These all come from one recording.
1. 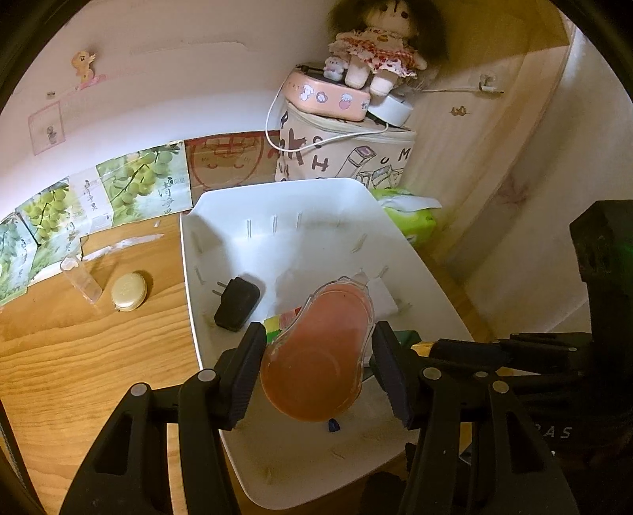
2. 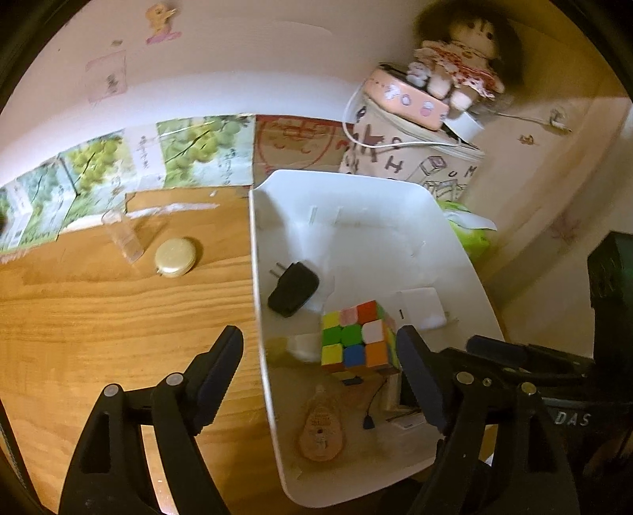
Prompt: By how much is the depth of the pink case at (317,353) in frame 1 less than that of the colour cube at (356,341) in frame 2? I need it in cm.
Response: 8.1 cm.

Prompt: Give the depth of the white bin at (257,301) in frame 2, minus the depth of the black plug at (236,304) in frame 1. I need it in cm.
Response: -8.1 cm.

